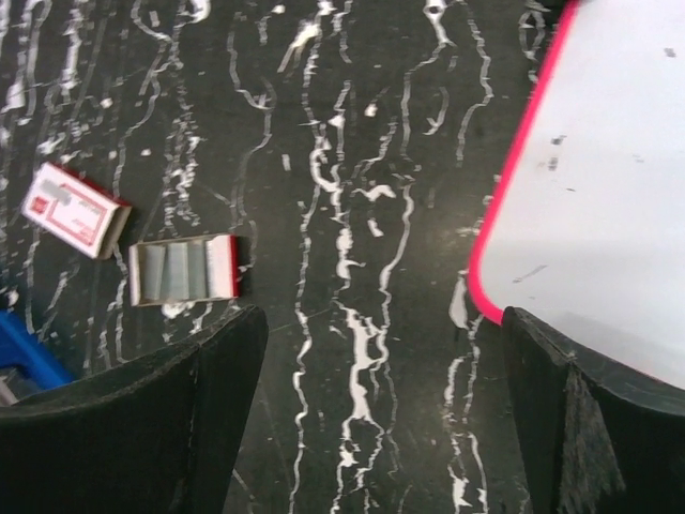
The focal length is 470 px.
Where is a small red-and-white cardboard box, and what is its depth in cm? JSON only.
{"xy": [69, 206], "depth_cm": 30.3}
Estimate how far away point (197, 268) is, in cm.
29.0
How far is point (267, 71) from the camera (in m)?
0.284
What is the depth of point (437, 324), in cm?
25.5
